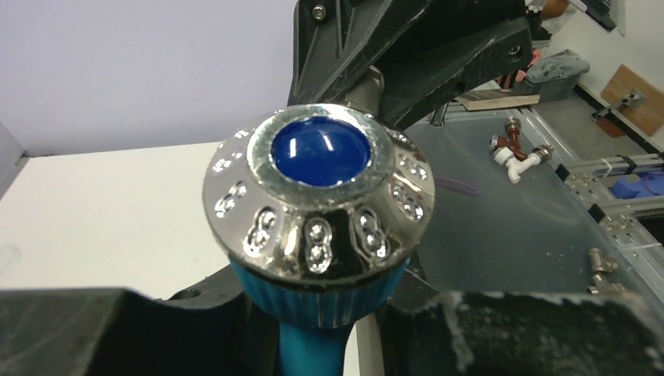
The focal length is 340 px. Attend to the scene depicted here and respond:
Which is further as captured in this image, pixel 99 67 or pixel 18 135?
pixel 18 135

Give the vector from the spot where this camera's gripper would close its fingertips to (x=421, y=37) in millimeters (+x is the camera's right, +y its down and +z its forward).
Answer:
(46, -92, 15)

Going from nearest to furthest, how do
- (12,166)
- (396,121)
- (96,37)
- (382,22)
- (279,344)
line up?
1. (279,344)
2. (382,22)
3. (396,121)
4. (96,37)
5. (12,166)

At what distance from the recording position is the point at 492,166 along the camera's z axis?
2.553ft

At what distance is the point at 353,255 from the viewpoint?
0.055 m

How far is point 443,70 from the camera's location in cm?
16.6

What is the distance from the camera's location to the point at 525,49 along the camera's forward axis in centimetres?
17.0

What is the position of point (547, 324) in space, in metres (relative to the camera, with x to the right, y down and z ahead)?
(0.020, 0.013, 0.032)

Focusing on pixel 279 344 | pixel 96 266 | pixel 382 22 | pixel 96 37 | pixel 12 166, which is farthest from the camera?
pixel 12 166

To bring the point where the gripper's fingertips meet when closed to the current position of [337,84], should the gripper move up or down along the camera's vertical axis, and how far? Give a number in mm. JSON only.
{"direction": "up", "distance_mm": 61}

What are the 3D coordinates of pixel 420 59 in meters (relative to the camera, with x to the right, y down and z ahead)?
(0.042, -0.067, 0.171)

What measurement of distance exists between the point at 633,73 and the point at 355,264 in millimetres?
2794

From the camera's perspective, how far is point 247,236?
2.27 inches

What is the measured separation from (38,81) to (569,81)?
2832 millimetres

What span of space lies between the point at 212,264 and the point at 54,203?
15.04 inches

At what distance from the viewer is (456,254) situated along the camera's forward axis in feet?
2.029

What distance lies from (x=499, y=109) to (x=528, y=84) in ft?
5.329

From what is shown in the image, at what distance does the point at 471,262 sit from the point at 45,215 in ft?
2.695

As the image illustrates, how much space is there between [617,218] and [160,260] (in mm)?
875

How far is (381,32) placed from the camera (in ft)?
0.458

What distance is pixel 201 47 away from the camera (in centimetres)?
70.9

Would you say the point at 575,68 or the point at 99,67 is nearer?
the point at 99,67

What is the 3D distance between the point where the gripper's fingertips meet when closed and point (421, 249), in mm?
512

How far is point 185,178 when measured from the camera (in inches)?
29.01

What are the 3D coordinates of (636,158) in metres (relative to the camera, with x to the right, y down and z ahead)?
(0.686, -0.076, 0.769)

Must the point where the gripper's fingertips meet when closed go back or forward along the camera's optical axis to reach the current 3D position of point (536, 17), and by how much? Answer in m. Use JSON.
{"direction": "forward", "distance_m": 0.030}
